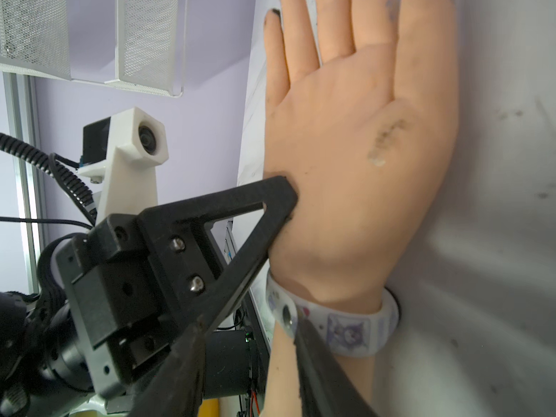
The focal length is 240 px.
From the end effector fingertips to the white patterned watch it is 0.04 metres.
